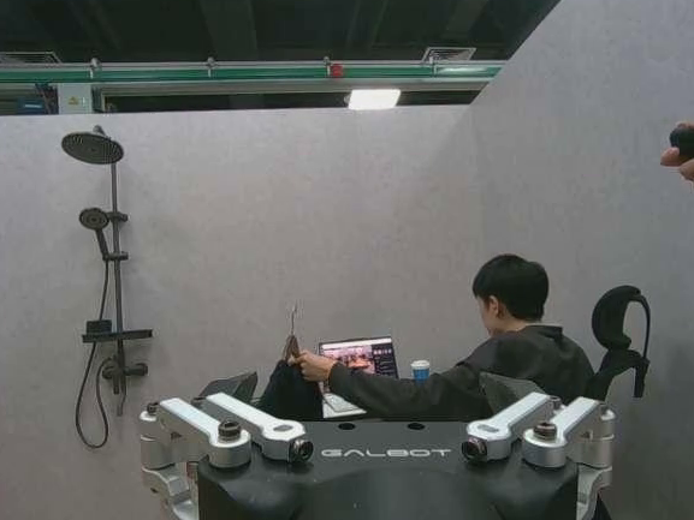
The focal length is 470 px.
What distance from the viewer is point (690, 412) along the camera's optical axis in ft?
4.092

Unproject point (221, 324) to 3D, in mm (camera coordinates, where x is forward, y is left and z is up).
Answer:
(2236, 597, -311)

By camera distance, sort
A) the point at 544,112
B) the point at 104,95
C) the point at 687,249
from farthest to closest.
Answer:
the point at 104,95
the point at 544,112
the point at 687,249

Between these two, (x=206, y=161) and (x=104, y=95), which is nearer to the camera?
(x=206, y=161)

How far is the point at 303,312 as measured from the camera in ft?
7.486

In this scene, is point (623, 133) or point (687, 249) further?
point (623, 133)

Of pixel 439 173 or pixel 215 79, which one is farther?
pixel 215 79

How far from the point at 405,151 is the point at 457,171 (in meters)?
0.294

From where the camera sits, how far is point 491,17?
4.728 m

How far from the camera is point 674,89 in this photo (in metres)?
1.284

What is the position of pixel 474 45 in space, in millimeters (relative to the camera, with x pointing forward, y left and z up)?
(4944, -1330, 2246)

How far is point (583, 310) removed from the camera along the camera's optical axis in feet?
5.566

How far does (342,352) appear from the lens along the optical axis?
2.101 meters

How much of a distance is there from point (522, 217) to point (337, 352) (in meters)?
1.019

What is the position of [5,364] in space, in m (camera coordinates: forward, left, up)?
(2.082, 1.536, -0.471)

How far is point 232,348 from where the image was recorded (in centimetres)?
222.8

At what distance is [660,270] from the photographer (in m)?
1.342

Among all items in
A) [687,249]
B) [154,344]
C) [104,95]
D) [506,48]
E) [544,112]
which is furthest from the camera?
[506,48]

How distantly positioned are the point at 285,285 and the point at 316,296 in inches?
6.37

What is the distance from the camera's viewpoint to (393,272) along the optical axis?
2385 millimetres

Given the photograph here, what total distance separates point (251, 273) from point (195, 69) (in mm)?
2433

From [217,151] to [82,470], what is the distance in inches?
63.10

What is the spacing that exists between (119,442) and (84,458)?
16.1cm
